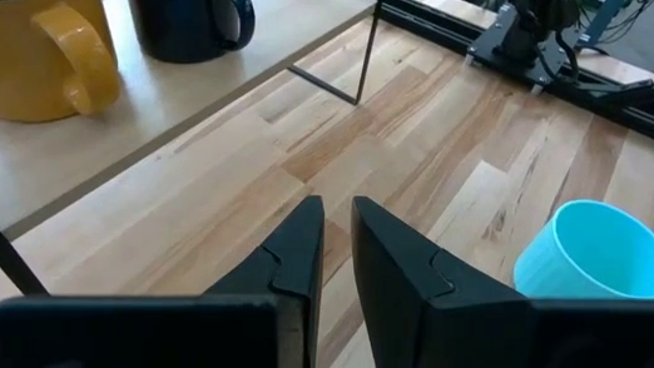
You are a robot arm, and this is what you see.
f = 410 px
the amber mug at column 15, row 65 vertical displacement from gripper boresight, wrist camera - 1.8 cm up
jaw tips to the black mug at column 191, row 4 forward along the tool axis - 23.1 cm
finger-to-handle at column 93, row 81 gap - 20.2 cm
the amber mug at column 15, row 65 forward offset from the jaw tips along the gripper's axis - 14.9 cm
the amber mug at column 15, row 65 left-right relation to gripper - Left
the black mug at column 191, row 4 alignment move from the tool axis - 9.9 cm to the left and 5.2 cm up
